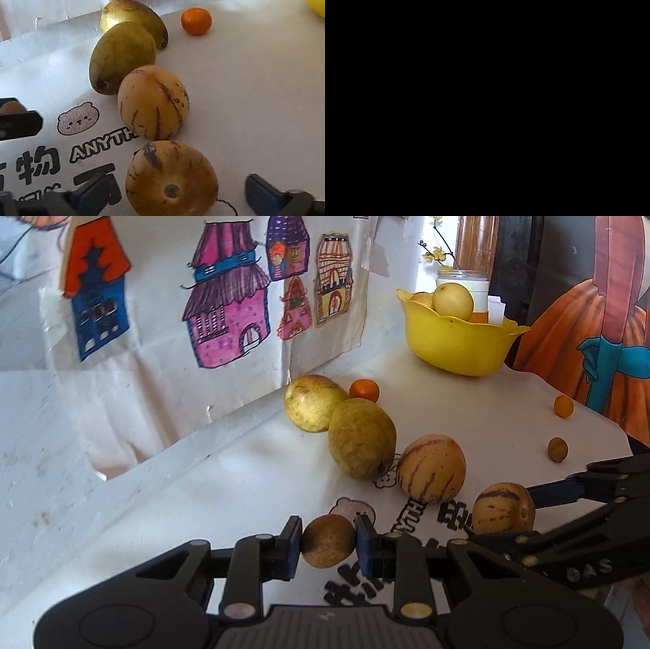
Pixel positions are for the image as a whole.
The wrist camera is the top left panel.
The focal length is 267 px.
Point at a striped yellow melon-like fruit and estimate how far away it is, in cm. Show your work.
Position in the image: (172, 182)
Opposite edges: (125, 177), (218, 189)
Size in pixels = √((218 - 125)² + (189 - 177)²) = 94 px
Actual size ≈ 4.9 cm
Depth = focal length · actual size / size in pixels = 267 · 4.9 / 94 = 13.9 cm
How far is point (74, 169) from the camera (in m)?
0.182
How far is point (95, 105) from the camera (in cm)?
22.3
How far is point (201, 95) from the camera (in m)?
0.222
